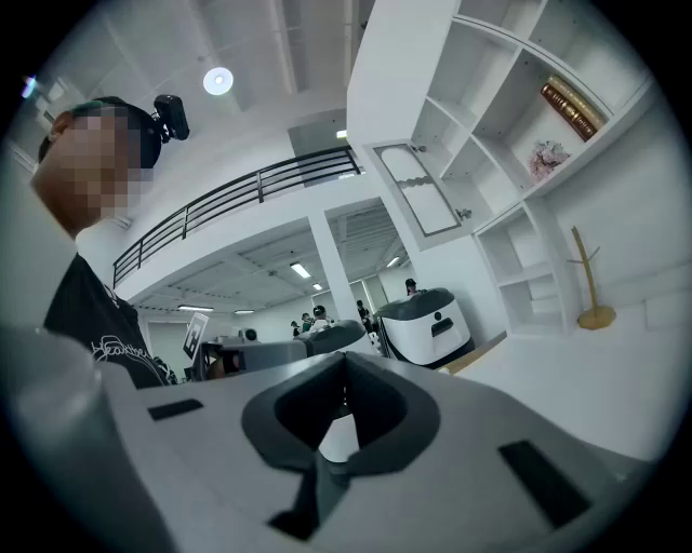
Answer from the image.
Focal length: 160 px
Ranking the surface at (251, 358) and the surface at (245, 230) by depth, the farther comes out as the surface at (245, 230).
Going straight from the surface at (223, 174) to the surface at (245, 230) covers 195 cm.
The surface at (439, 219) appears at a camera distance of 63 cm.
The actual distance between the surface at (239, 218) and the surface at (439, 219) is close to 230 cm.
From the lens, the surface at (293, 304) is about 592 cm away.
From the surface at (251, 358) to the surface at (293, 304) it is 616 cm.
The distance from the camera to the surface at (223, 174) is 251 cm.
Relative to the camera, the surface at (239, 218) sits at a depth of 192 cm.
